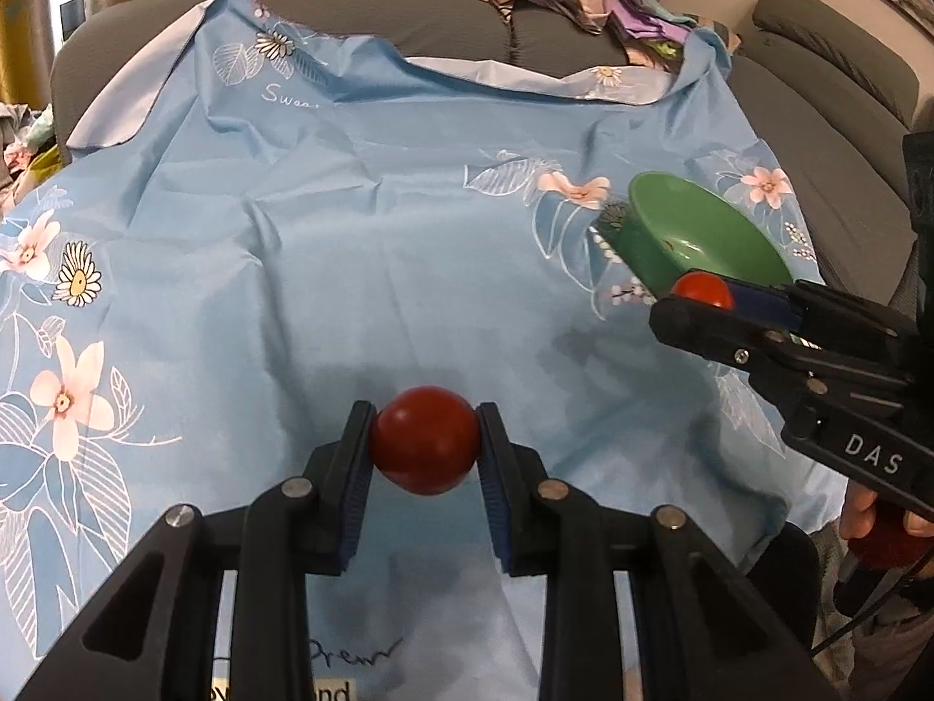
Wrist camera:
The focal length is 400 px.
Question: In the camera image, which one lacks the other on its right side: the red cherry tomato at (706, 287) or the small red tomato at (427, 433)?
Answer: the red cherry tomato

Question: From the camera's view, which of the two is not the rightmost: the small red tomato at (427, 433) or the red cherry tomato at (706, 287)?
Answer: the small red tomato

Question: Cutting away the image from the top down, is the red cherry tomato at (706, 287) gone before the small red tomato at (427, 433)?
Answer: yes

